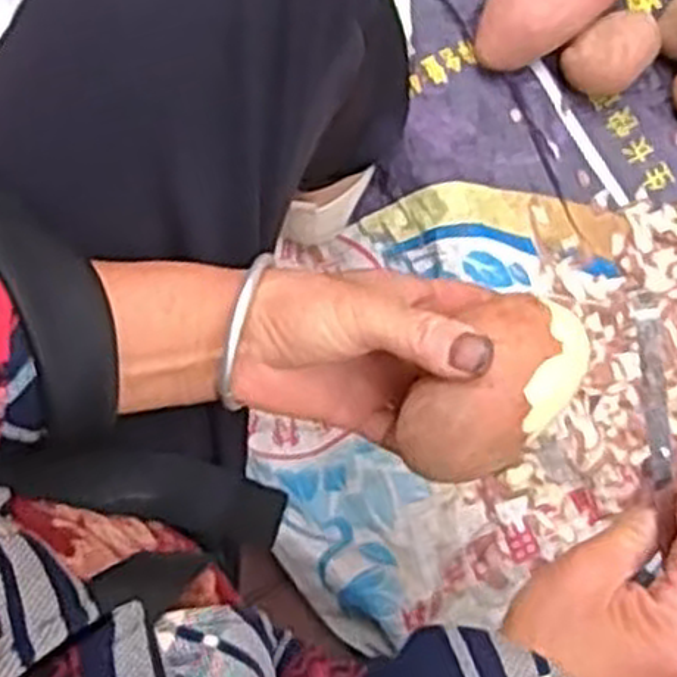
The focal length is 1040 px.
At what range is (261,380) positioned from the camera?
44.5cm

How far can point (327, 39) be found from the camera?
1.492 ft

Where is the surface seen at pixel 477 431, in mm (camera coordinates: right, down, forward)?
(55, 36, 412)

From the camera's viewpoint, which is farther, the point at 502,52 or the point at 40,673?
the point at 502,52

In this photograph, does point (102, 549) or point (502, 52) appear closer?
point (102, 549)

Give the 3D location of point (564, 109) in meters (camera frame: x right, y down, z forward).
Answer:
(0.189, -0.191, 0.848)

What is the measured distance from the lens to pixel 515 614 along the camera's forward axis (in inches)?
16.77

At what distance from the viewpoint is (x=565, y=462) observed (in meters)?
0.800

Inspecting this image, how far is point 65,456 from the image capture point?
453mm

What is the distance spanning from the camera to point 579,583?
1.388 ft

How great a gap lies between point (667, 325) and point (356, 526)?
0.933ft

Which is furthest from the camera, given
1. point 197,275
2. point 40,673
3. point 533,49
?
point 533,49

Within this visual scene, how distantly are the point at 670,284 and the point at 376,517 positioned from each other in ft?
0.959

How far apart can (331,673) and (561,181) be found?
488 mm

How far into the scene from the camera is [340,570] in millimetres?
750

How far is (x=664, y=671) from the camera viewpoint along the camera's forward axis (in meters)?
0.401

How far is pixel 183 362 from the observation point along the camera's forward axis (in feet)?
1.427

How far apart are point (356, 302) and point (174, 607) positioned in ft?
0.435

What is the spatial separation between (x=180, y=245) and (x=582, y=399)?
45.3cm

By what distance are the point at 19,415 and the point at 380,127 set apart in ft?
1.325

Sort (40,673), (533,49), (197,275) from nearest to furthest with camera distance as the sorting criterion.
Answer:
(40,673)
(197,275)
(533,49)

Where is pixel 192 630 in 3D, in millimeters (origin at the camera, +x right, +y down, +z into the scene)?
(-53, 106, 397)

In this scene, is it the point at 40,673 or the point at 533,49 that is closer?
the point at 40,673
